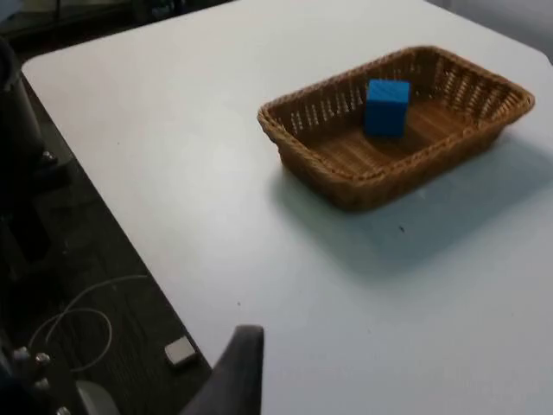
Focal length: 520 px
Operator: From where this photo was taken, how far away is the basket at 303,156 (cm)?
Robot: 55.4 centimeters
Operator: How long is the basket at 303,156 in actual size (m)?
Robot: 0.293 meters
